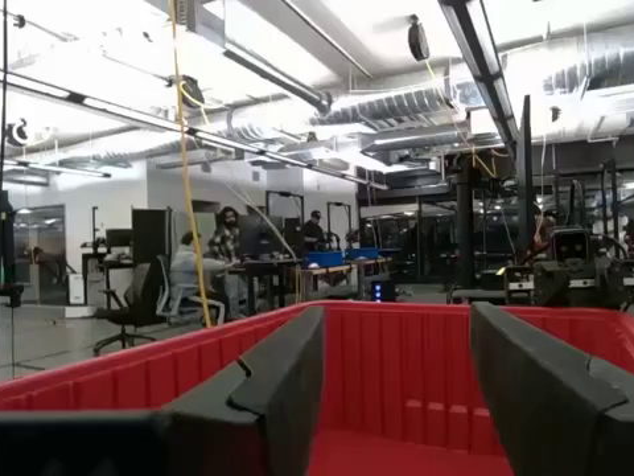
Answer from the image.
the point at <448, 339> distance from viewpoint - 56cm
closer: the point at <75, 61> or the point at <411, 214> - the point at <75, 61>
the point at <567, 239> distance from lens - 58cm
